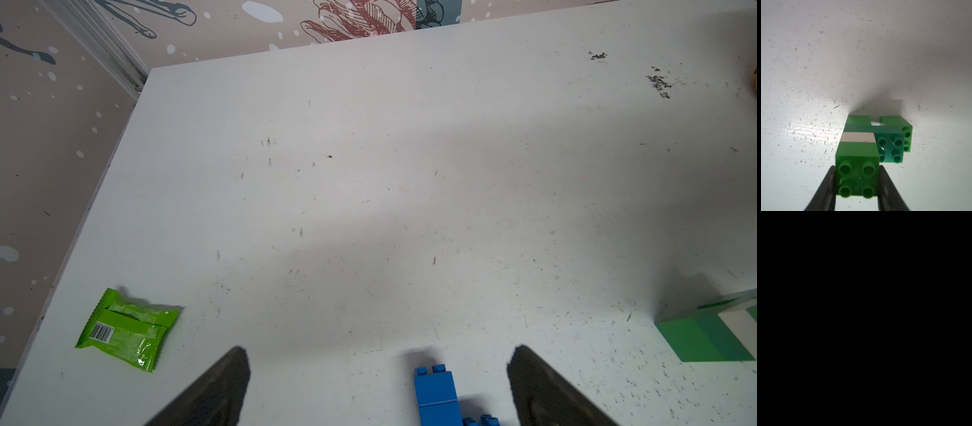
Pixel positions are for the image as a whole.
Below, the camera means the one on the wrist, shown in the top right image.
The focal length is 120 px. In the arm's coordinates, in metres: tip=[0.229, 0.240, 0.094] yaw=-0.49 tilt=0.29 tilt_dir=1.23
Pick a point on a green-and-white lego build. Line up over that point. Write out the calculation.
Green-and-white lego build: at (889, 144)
Where the gripper would land: (857, 172)
Offset right in the image ≈ 0.032 m
Offset up in the image ≈ 0.007 m
Image right, in the arm's axes = (cos(yaw), sin(yaw)) = (cos(-0.49), sin(-0.49)) = (0.882, -0.471)
Image up, in the arm's axes = (-sin(yaw), cos(yaw)) = (0.471, 0.882)
Move = offset right × image right + offset up × image up = 0.032 × (0.882, -0.471) + 0.007 × (0.471, 0.882) = (0.032, -0.009) m
New position = tip + move = (0.229, 0.240) + (0.032, -0.009) = (0.261, 0.231) m
Distance to move = √(0.032² + (-0.009)²) = 0.033 m
Lined up already (within 0.02 m)? 0.033 ≥ 0.02, so no
